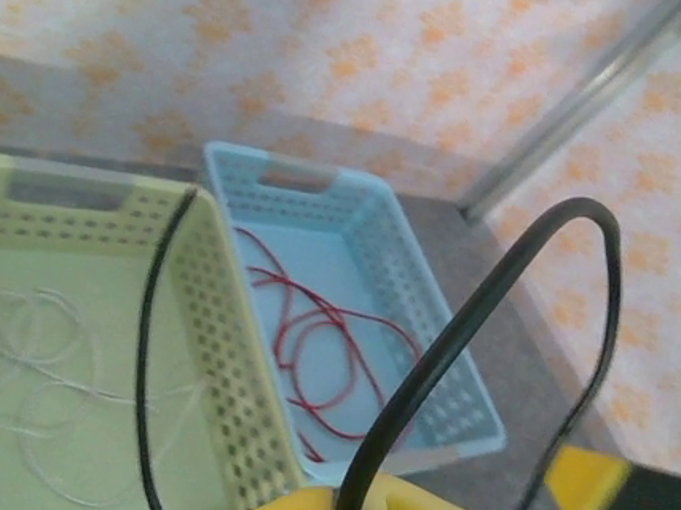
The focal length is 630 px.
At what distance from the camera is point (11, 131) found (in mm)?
513

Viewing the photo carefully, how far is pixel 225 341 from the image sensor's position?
45.3cm

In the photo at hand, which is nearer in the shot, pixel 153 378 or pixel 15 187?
pixel 15 187

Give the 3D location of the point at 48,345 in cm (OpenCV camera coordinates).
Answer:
(-20.0, 6.2, 42.6)

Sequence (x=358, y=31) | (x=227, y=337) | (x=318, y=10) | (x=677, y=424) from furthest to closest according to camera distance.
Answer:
(x=677, y=424) > (x=358, y=31) > (x=318, y=10) > (x=227, y=337)

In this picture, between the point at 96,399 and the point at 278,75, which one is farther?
the point at 278,75

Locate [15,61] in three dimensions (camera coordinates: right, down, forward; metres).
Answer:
(-0.239, -0.142, 0.466)

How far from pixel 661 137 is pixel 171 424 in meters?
0.634

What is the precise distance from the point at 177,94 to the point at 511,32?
0.349 metres

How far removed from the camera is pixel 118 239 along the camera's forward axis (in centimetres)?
49.0

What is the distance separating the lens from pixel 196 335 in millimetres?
484

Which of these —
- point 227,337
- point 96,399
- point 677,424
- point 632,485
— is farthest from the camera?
point 677,424

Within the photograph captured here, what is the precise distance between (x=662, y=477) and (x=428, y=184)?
644mm

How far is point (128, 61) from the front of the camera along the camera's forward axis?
0.505 metres

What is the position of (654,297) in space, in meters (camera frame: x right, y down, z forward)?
(0.374, 0.051, 0.738)

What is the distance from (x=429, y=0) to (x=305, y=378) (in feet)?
1.177

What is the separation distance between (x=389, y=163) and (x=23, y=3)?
441 mm

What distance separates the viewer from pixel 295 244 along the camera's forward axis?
0.636 metres

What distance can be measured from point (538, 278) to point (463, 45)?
0.355m

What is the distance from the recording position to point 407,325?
0.604m

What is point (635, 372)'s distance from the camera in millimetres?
752

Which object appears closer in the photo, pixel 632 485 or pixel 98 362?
pixel 632 485

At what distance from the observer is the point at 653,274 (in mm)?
739
